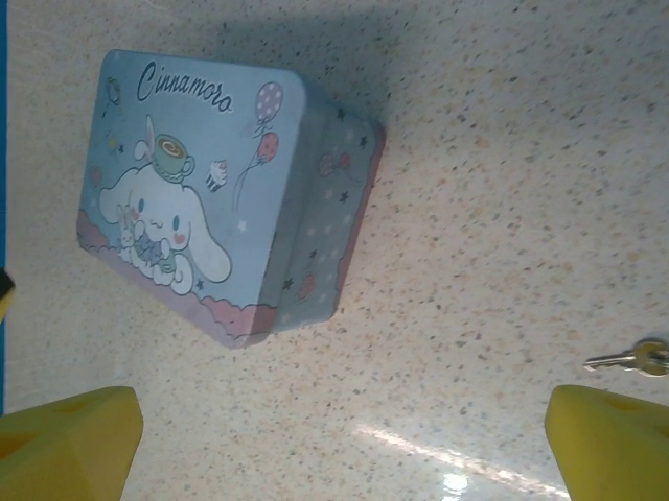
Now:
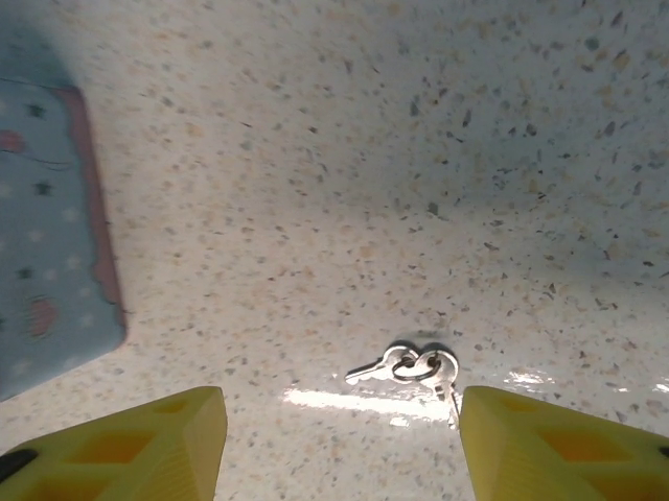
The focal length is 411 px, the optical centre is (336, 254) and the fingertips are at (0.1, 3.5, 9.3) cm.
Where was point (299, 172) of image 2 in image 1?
[579, 185]
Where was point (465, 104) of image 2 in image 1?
out of view
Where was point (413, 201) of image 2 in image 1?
out of view
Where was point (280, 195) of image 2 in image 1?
[555, 201]
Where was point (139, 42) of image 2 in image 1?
[449, 73]
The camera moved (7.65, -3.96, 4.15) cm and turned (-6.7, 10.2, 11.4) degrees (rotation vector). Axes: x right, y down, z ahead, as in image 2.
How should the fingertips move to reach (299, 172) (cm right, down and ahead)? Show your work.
In image 1: (579, 185)
Lens distortion: small
Corrected for the turn = (579, 185) rotated by (6.7, -10.2, -11.4) degrees = (474, 104)
Parallax in x = 474 - 299 = 175 px
Pixels from centre = 474 - 336 = 138 px
Depth = (focal length * move right - pixels from centre * move ahead) / parallax = (411 * 7.65 - 138 * 4.15) / 175 = (3144.15 - 572.7) / 175 = 2571.45 / 175 = 14.7 cm
Right of the camera = (x - centre x) * depth / focal length = (299 - 336) * 14.7 / 411 = -1.3 cm
Down from the camera = (y - centre y) * depth / focal length = (172 - 254) * 14.7 / 411 = -2.9 cm
Offset = (right, down, depth) - fingertips = (-1.3, -2.9, 14.7) - (0.1, 3.5, 9.3) = (-1.4, -6.4, 5.4) cm
Between the fingers? no
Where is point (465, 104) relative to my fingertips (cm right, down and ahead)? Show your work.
In image 1: out of view, so can't triangulate
Depth ≈ 12.0 cm
Right of the camera = (x - centre x) * depth / focal length = (465 - 336) * 12.0 / 411 = 3.8 cm
Down from the camera = (y - centre y) * depth / focal length = (104 - 254) * 12.0 / 411 = -4.4 cm
Offset = (right, down, depth) - fingertips = (3.8, -4.4, 12.0) - (0.1, 3.5, 9.3) = (3.7, -7.9, 2.7) cm
Between the fingers? no
